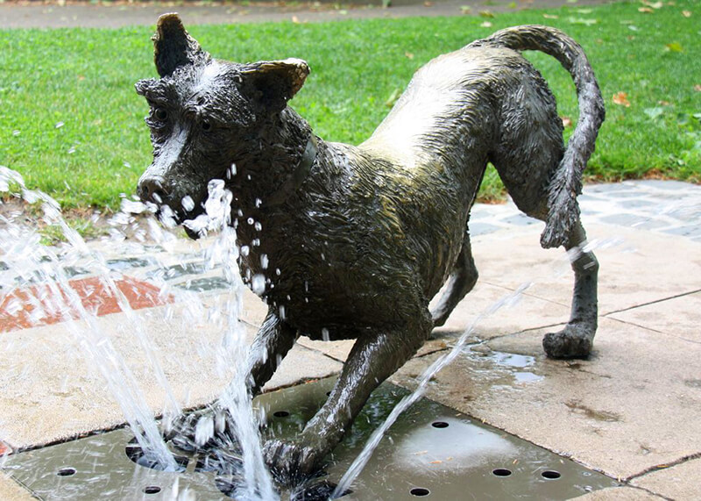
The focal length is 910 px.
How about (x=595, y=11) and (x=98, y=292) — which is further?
(x=595, y=11)

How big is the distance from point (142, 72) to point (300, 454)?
794cm

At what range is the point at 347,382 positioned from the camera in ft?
10.2

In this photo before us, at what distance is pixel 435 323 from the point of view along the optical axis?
434 cm

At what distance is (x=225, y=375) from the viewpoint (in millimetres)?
3924

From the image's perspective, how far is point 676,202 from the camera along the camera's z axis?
6875mm

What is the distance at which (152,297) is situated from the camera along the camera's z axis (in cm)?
488

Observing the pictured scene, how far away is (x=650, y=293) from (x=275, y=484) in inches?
111

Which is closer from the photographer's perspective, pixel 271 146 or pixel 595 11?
pixel 271 146

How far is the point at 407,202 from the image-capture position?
3340 mm

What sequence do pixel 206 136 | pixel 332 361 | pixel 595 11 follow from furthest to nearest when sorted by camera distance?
pixel 595 11 > pixel 332 361 > pixel 206 136

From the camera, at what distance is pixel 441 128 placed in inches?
146

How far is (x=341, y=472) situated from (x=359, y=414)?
1.68 ft

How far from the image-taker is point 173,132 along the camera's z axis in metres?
2.68

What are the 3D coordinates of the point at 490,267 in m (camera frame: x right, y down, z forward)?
(0.85, 0.10, 5.50)

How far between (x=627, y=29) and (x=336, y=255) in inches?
458

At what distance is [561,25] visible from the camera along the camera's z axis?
44.1ft

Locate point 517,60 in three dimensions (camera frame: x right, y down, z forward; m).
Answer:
(0.75, -0.86, 4.10)

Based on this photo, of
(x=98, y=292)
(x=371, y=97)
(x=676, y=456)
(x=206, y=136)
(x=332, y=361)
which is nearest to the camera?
(x=206, y=136)

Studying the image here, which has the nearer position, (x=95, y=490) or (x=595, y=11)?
(x=95, y=490)

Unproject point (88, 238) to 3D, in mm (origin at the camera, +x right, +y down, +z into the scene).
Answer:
(-1688, -79, 5828)

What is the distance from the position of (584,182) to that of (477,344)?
3704mm

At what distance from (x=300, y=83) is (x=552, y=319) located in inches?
94.5
